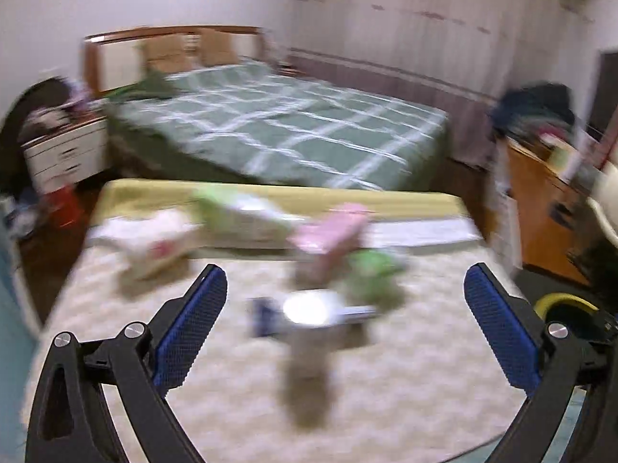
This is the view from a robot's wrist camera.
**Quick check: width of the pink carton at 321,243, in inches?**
approx. 2.4 in

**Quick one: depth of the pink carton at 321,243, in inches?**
approx. 13.5 in

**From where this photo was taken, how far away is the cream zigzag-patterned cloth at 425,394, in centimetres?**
approx. 23.1 cm

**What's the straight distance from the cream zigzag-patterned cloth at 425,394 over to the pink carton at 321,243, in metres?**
approx. 0.208 m

